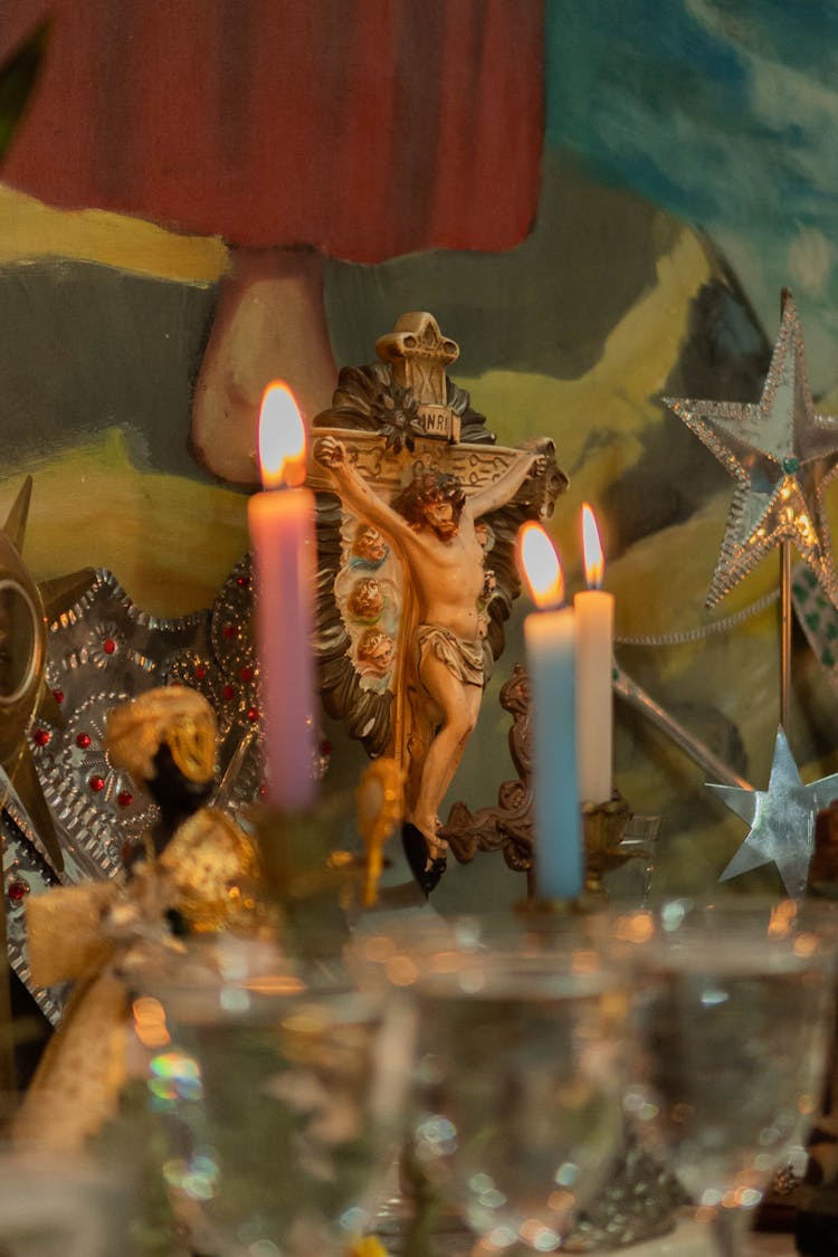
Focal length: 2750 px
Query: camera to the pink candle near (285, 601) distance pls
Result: 106.9 centimeters.
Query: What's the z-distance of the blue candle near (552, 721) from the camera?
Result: 116.2 centimeters.
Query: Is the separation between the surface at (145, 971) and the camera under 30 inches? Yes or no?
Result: No.
